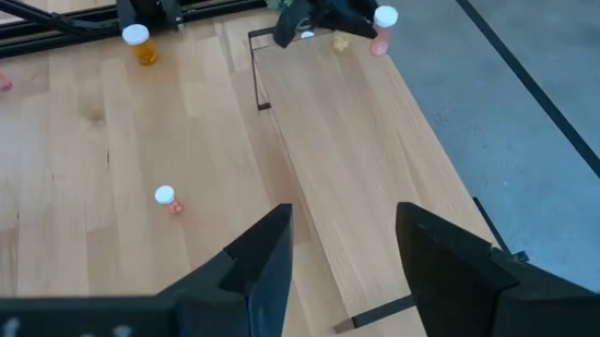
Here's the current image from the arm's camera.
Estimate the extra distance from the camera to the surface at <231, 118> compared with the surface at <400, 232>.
Roughly 22 in.
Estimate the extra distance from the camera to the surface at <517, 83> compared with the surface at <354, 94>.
Roughly 48 in.
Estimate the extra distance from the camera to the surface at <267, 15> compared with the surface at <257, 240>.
Roughly 28 in.
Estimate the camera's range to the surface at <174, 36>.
Somewhere near 29 in.
